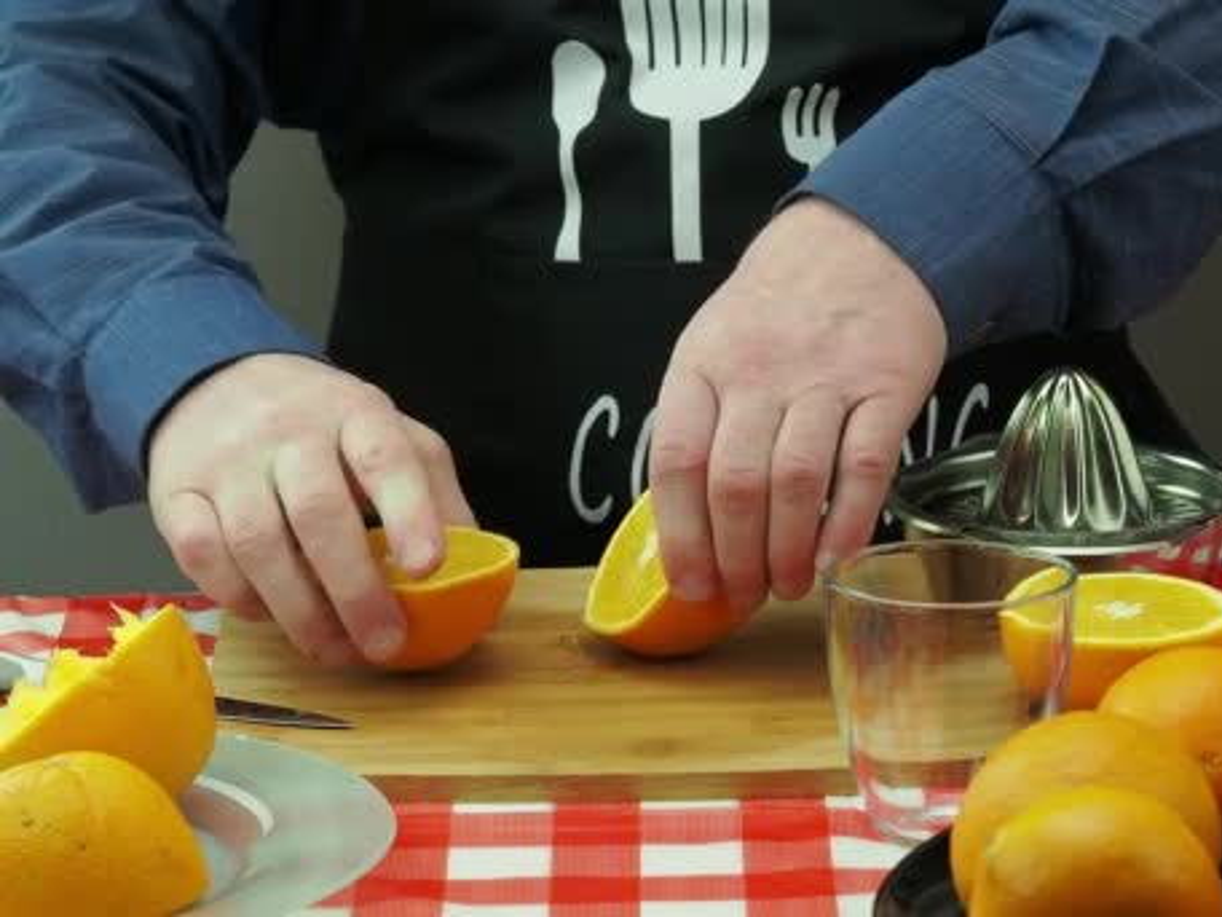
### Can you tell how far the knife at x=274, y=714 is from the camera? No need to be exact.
I'd say 147 cm.

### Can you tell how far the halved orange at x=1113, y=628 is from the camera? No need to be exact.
I'd say 142 cm.

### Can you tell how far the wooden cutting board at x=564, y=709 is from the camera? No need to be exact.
I'd say 149 cm.

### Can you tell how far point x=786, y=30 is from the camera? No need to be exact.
I'd say 177 cm.

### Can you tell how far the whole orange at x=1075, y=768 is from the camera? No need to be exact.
I'd say 113 cm.

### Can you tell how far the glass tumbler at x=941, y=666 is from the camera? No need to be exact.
I'd say 132 cm.

